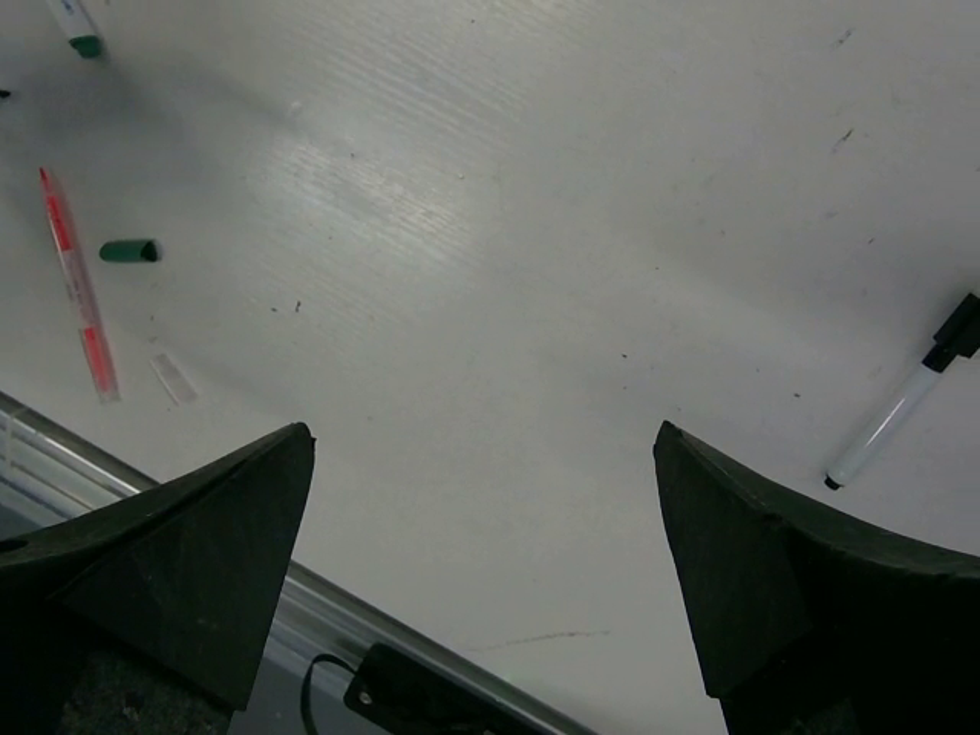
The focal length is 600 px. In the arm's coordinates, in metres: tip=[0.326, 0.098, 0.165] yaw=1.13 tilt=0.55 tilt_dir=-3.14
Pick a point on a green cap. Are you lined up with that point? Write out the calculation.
Green cap: pixel (86, 45)
Going straight down, the gripper lands at: (576, 286)
Gap right in the picture ~ -0.248 m
Gap up in the picture ~ 0.112 m
Picture right, in the arm's axes = (cos(yaw), sin(yaw)) = (cos(1.13), sin(1.13)) = (0.427, 0.904)
Picture up, in the arm's axes = (-sin(yaw), cos(yaw)) = (-0.904, 0.427)
Move = gap right * picture right + gap up * picture up = -0.248 * (0.427, 0.904) + 0.112 * (-0.904, 0.427) = (-0.207, -0.176) m
Goal = tip + move = (0.326, 0.098) + (-0.207, -0.176) = (0.119, -0.078) m
Length of the move = sqrt((-0.207)**2 + (-0.176)**2) = 0.272 m
Lined up (within 0.02 m)? 0.272 >= 0.02, so no
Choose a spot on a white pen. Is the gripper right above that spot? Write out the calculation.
White pen: pixel (957, 337)
Going straight down, the gripper lands at: (576, 286)
Gap right in the picture ~ 0.159 m
Gap up in the picture ~ -0.010 m
Picture right, in the arm's axes = (cos(yaw), sin(yaw)) = (cos(1.13), sin(1.13)) = (0.427, 0.904)
Picture up, in the arm's axes = (-sin(yaw), cos(yaw)) = (-0.904, 0.427)
Move = gap right * picture right + gap up * picture up = 0.159 * (0.427, 0.904) + (-0.010) * (-0.904, 0.427) = (0.077, 0.139) m
Goal = tip + move = (0.326, 0.098) + (0.077, 0.139) = (0.403, 0.237) m
Length of the move = sqrt(0.077**2 + 0.139**2) = 0.159 m
Lined up (within 0.02 m)? 0.159 >= 0.02, so no
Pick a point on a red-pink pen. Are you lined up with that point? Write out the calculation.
Red-pink pen: pixel (72, 264)
Going straight down, the gripper lands at: (576, 286)
Gap right in the picture ~ -0.300 m
Gap up in the picture ~ -0.002 m
Picture right, in the arm's axes = (cos(yaw), sin(yaw)) = (cos(1.13), sin(1.13)) = (0.427, 0.904)
Picture up, in the arm's axes = (-sin(yaw), cos(yaw)) = (-0.904, 0.427)
Move = gap right * picture right + gap up * picture up = -0.300 * (0.427, 0.904) + (-0.002) * (-0.904, 0.427) = (-0.126, -0.272) m
Goal = tip + move = (0.326, 0.098) + (-0.126, -0.272) = (0.200, -0.174) m
Length of the move = sqrt((-0.126)**2 + (-0.272)**2) = 0.300 m
Lined up (within 0.02 m)? 0.300 >= 0.02, so no
